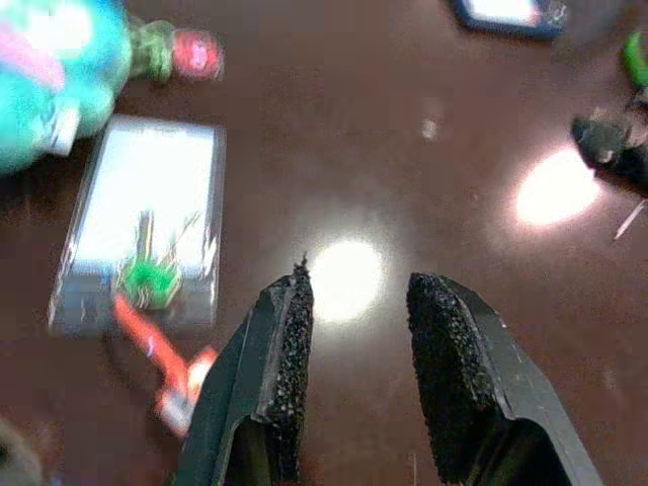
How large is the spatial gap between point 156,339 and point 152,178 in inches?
3.32

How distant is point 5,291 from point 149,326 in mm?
58

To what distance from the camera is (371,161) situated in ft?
0.833

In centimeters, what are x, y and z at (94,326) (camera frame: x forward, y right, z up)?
(16.5, -9.3, -3.6)

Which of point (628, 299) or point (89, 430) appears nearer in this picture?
point (89, 430)

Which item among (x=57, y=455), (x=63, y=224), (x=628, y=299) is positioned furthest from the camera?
(x=628, y=299)

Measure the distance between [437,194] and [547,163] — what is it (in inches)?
4.37

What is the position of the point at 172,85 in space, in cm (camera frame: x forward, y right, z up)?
(24.1, -8.9, 9.0)

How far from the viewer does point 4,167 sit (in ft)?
0.552

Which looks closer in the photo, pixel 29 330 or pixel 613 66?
pixel 29 330

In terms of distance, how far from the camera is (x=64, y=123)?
170 mm

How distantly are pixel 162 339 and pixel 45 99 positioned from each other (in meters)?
0.108

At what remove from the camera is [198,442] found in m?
0.062

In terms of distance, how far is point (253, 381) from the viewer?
70 mm

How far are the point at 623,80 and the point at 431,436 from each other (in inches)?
17.79

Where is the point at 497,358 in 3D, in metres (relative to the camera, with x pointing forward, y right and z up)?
(0.076, 0.032, -0.023)

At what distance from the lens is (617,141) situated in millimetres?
329

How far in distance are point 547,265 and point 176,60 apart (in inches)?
10.28

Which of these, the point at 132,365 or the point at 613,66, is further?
the point at 613,66

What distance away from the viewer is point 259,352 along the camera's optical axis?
0.248ft

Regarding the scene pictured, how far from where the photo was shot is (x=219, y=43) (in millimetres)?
266

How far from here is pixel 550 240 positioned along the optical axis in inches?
10.46

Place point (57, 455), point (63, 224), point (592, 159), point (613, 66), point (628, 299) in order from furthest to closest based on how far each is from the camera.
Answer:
point (613, 66) → point (592, 159) → point (628, 299) → point (63, 224) → point (57, 455)
